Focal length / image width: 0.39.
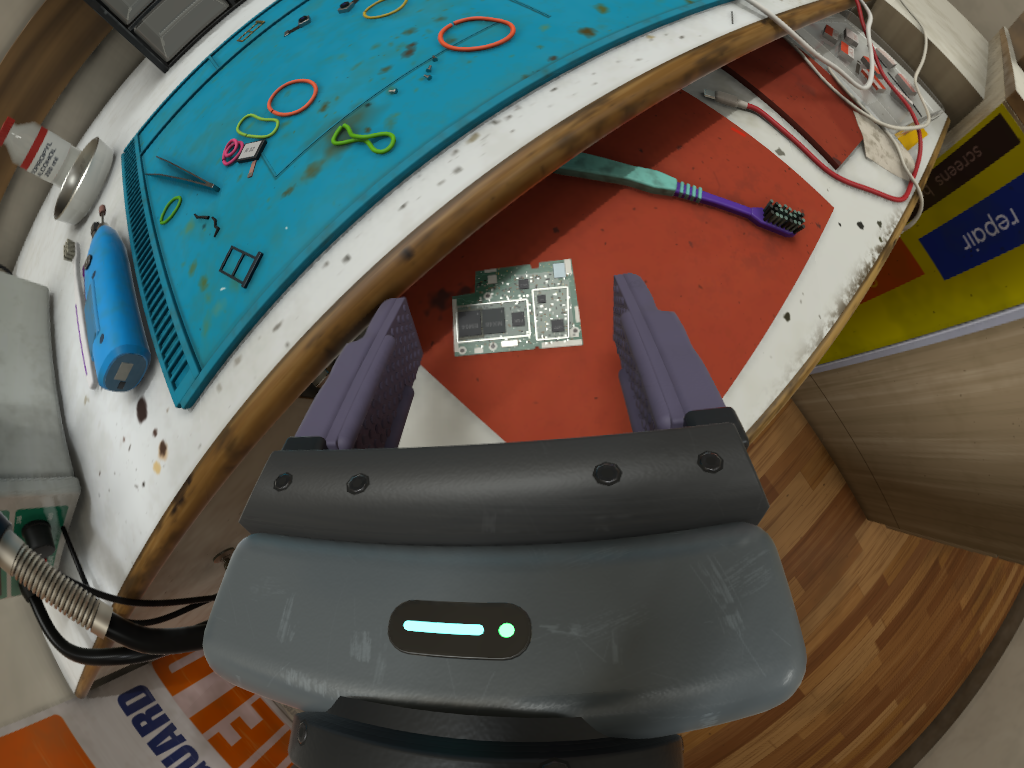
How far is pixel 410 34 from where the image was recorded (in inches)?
6.17

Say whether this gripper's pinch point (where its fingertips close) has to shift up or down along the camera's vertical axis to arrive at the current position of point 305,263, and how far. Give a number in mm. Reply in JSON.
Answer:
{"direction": "up", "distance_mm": 23}

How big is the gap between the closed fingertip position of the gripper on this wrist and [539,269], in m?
0.051

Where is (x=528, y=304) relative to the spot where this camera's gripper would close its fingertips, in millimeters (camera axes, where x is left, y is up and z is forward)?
(-8, 12, 37)

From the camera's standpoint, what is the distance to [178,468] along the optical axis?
0.482 ft

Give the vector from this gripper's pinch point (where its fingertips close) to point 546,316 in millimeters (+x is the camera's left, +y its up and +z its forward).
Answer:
(-17, 6, 36)

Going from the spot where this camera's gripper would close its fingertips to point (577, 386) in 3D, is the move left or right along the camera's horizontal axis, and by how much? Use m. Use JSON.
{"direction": "right", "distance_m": 0.030}

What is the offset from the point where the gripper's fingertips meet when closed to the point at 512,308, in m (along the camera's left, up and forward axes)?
(0.000, 0.010, 0.038)

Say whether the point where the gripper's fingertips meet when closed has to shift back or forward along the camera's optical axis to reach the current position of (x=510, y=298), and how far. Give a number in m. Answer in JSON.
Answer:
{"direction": "forward", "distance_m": 0.038}

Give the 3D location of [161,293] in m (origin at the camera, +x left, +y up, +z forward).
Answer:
(0.192, 0.050, 0.154)

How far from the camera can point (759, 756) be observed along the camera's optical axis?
0.686 meters

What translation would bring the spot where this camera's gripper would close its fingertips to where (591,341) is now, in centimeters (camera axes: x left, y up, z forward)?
(-3.8, -0.6, 3.3)

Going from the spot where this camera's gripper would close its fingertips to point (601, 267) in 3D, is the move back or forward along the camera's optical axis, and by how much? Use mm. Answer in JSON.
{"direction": "forward", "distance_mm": 36}

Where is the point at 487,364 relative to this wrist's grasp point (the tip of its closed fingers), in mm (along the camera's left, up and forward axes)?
(12, -17, 37)

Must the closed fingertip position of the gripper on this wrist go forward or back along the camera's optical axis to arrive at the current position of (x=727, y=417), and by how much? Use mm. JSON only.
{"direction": "back", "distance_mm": 75}

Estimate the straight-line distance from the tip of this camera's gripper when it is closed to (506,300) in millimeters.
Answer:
41

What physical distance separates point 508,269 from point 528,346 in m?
0.041

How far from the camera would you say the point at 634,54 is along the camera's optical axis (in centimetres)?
14.3

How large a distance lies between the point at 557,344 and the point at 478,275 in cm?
5.3

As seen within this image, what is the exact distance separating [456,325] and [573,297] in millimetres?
58
